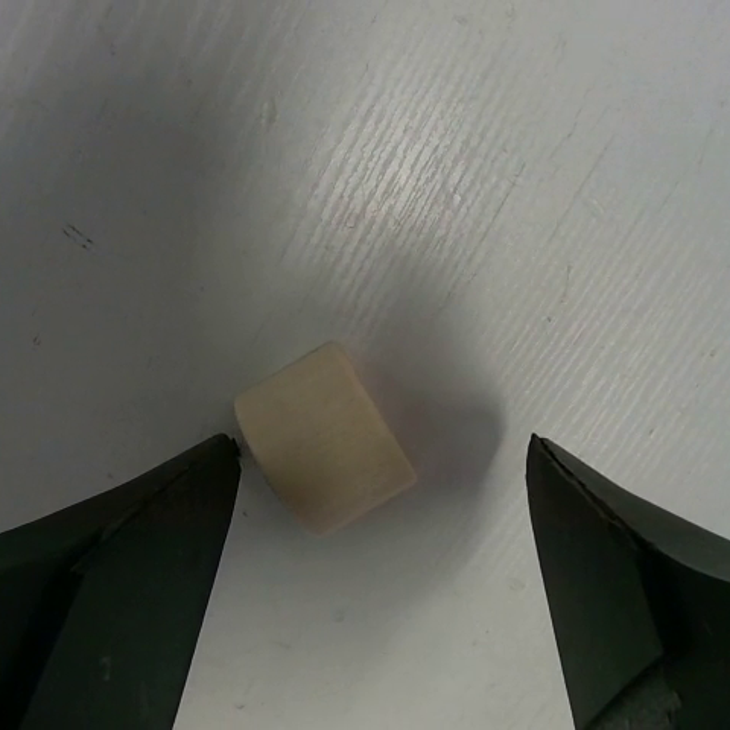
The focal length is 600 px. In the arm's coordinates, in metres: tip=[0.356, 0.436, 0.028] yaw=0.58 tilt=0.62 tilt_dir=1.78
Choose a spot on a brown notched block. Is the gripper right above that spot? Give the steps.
Brown notched block: pixel (327, 452)
Going straight down, the gripper lands at: (378, 440)
Gap right in the image ≈ -0.013 m
Gap up in the image ≈ 0.004 m
Image right, in the arm's axes = (cos(yaw), sin(yaw)) = (cos(0.58), sin(0.58)) = (0.836, 0.548)
Image up, in the arm's axes = (-sin(yaw), cos(yaw)) = (-0.548, 0.836)
Move = gap right × image right + gap up × image up = -0.013 × (0.836, 0.548) + 0.004 × (-0.548, 0.836) = (-0.013, -0.004) m
New position = tip + move = (0.356, 0.436) + (-0.013, -0.004) = (0.343, 0.432) m
Distance to move = √((-0.013)² + (-0.004)²) = 0.014 m
Lined up (within 0.02 m)? 0.014 < 0.02, so yes
